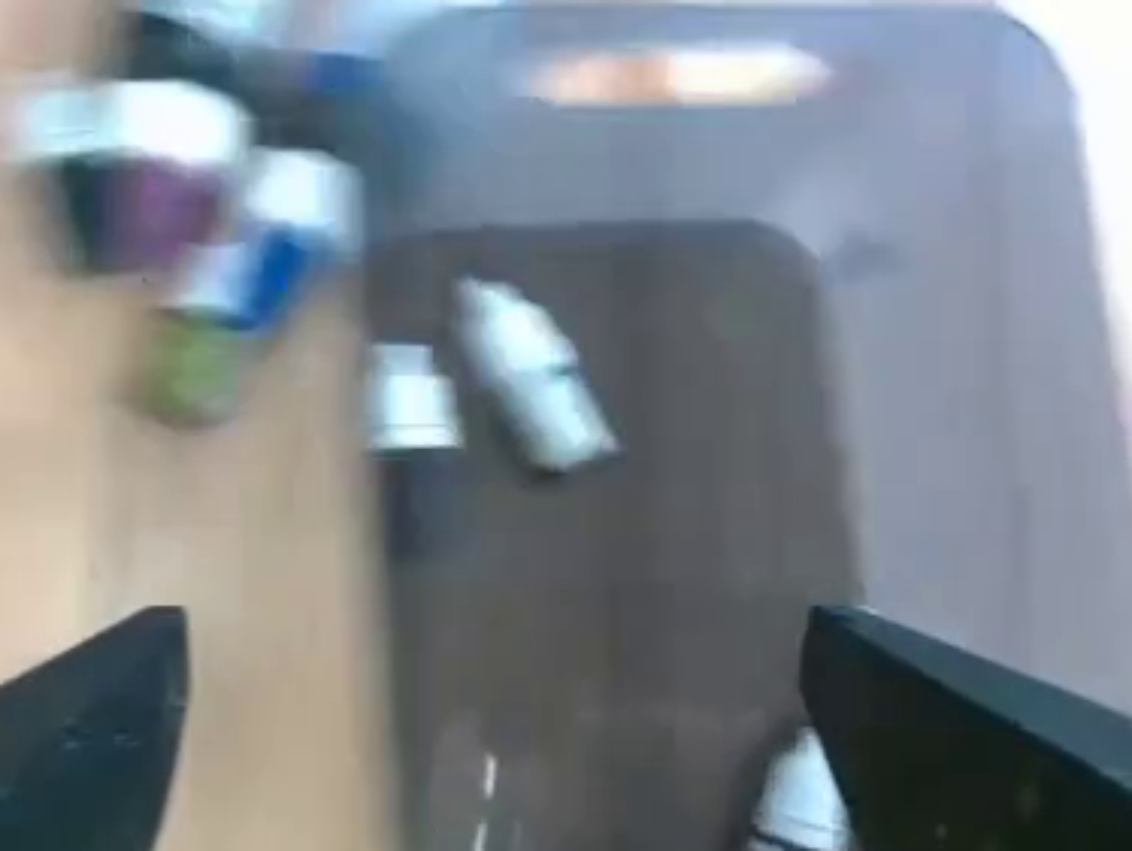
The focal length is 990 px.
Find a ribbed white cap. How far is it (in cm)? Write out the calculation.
Location: (180, 122)
Opposite edges: (113, 125), (249, 125)
Span in the image = 249 - 113 = 136 px
Real span ≈ 2.9 cm
Distance from the camera = focal length × real span / span in the image = 990 × 2.9 / 136 = 21.1 cm
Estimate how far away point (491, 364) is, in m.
0.230
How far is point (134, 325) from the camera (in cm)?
23.4
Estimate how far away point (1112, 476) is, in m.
0.260
